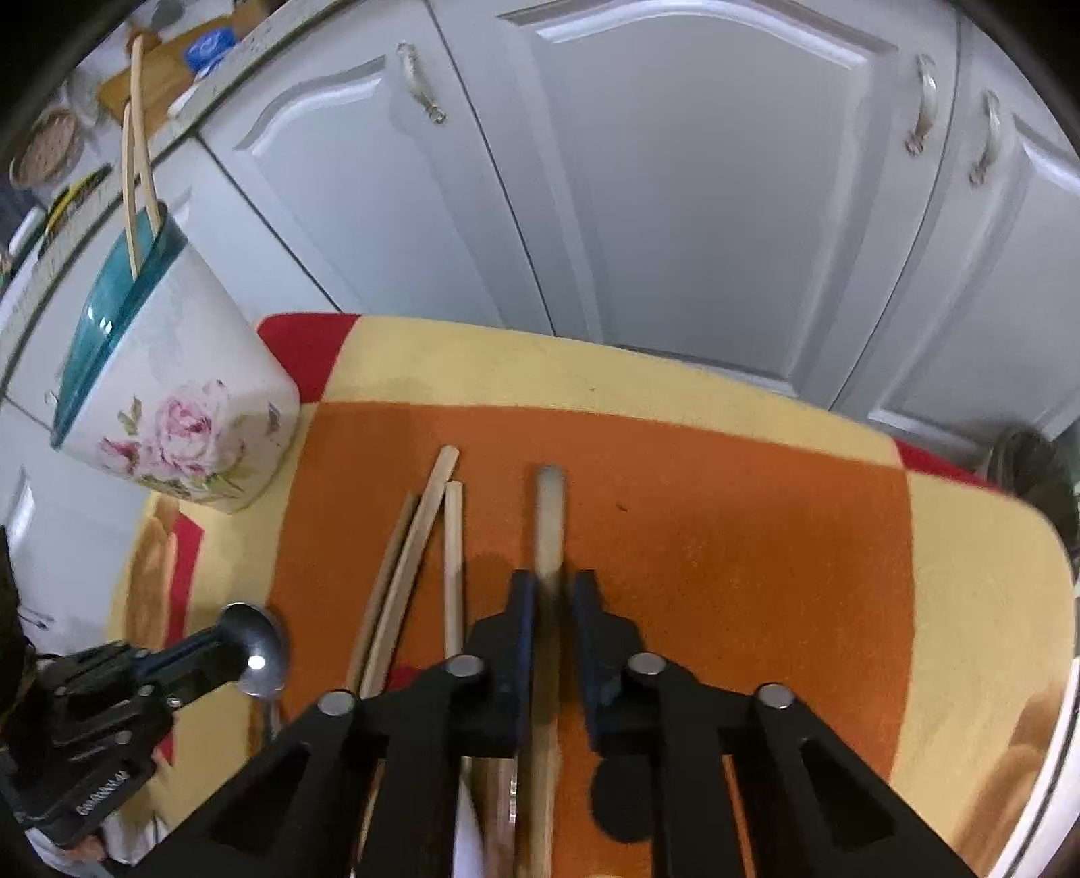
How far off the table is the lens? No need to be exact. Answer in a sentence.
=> It's 13 cm up.
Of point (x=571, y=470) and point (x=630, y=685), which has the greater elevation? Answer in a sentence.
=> It's point (x=630, y=685).
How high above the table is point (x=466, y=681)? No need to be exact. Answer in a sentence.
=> It's 5 cm up.
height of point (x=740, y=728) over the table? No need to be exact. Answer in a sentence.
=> It's 5 cm up.
